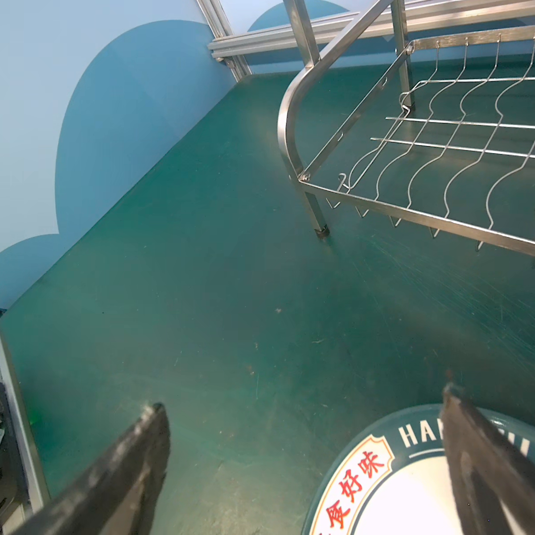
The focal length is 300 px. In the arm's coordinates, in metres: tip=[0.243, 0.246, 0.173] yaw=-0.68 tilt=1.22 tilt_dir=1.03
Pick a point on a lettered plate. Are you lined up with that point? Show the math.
Lettered plate: at (399, 487)
Where the gripper would land if it went straight down: (379, 488)
Gap right in the picture ≈ 0.013 m
Gap up in the picture ≈ 0.000 m
Picture right, in the arm's axes = (cos(yaw), sin(yaw)) = (cos(-0.68), sin(-0.68)) = (0.778, -0.629)
Picture up, in the arm's axes = (-sin(yaw), cos(yaw)) = (0.629, 0.778)
Move = gap right * picture right + gap up * picture up = 0.013 * (0.778, -0.629) + 0.000 * (0.629, 0.778) = (0.010, -0.008) m
New position = tip + move = (0.243, 0.246) + (0.010, -0.008) = (0.253, 0.238) m
Length of the move = sqrt(0.010^2 + (-0.008)^2) = 0.013 m
Lined up (within 0.02 m)? 0.013 < 0.02, so yes
